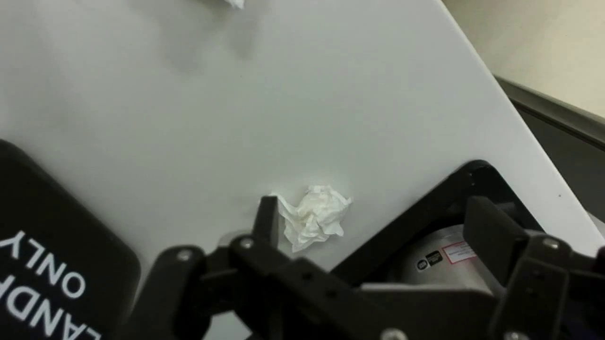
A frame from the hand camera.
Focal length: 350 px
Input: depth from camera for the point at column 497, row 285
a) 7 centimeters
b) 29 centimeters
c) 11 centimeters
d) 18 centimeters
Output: b
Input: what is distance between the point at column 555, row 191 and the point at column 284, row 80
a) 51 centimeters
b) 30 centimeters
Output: b
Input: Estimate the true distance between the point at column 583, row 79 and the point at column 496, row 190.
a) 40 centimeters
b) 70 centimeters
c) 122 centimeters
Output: c
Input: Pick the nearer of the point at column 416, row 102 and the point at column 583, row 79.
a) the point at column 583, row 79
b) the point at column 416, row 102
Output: b
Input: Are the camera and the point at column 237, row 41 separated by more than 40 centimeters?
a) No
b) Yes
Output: a
